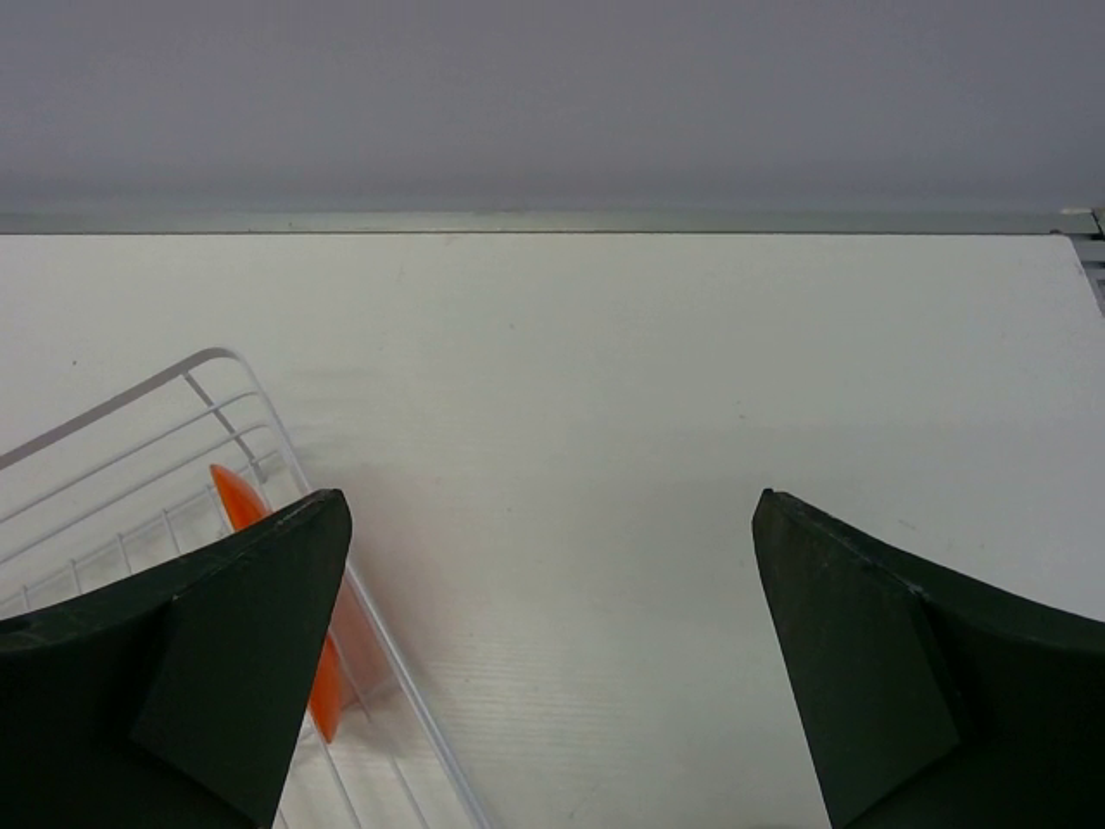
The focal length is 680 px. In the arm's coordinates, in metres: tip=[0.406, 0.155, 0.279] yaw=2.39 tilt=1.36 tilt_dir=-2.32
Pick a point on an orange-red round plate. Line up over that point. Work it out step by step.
Orange-red round plate: pixel (235, 494)
Spot straight below the gripper: (569, 682)
Gap right in the picture ≈ -0.153 m
Gap up in the picture ≈ 0.065 m
Picture right, in the arm's axes = (cos(yaw), sin(yaw)) = (cos(2.39), sin(2.39)) = (-0.731, 0.683)
Picture up, in the arm's axes = (-sin(yaw), cos(yaw)) = (-0.683, -0.731)
Move = gap right · picture right + gap up · picture up = -0.153 · (-0.731, 0.683) + 0.065 · (-0.683, -0.731) = (0.067, -0.152) m
Target = tip + move = (0.406, 0.155) + (0.067, -0.152) = (0.473, 0.003) m
Distance to move = √(0.067² + (-0.152)²) = 0.166 m
Lined up before moving (within 0.02 m)? 0.166 ≥ 0.02, so no
